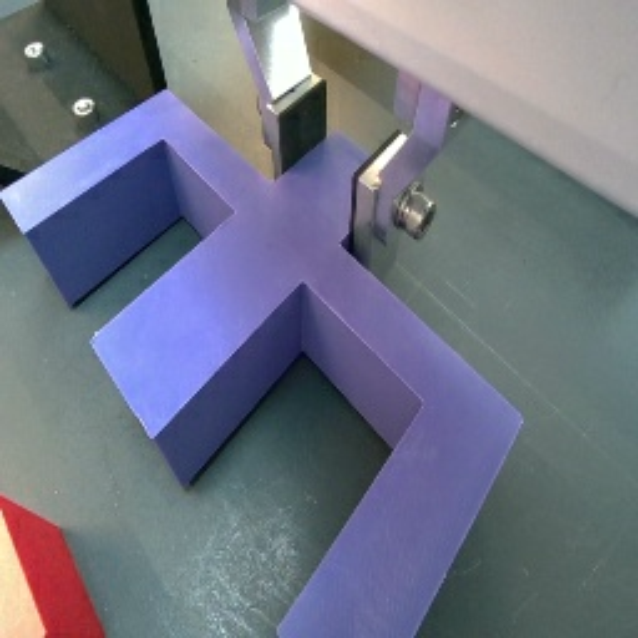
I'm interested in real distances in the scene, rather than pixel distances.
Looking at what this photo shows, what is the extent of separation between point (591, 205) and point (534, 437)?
0.100 metres

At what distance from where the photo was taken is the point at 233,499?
0.119 m

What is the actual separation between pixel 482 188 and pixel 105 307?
0.167 metres

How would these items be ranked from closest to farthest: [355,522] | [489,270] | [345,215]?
1. [355,522]
2. [345,215]
3. [489,270]

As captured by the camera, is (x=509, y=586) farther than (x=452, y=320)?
No

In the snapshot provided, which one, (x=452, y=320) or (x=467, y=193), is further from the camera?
(x=467, y=193)

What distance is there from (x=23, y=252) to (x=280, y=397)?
11.6 cm

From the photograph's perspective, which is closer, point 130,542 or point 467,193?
point 130,542

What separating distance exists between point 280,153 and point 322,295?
0.049 m

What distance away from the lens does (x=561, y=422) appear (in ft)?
0.434

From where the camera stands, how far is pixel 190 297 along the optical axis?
0.395 feet

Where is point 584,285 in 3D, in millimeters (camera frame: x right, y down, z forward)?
(111, -10, 158)

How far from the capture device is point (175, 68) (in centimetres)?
21.4

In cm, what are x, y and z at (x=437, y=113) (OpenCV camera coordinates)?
(3.3, -4.0, 10.1)

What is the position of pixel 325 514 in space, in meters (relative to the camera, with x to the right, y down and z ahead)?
(0.004, 0.045, 0.118)

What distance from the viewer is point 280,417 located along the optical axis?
13.1cm

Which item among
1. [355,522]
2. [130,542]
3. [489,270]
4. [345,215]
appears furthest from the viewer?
[489,270]

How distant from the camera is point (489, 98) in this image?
65mm

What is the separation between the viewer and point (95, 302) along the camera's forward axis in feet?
0.491

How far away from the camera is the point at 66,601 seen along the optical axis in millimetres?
94

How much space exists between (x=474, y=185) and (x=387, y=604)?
0.146 metres

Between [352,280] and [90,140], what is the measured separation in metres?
0.113

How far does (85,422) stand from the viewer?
0.420 ft
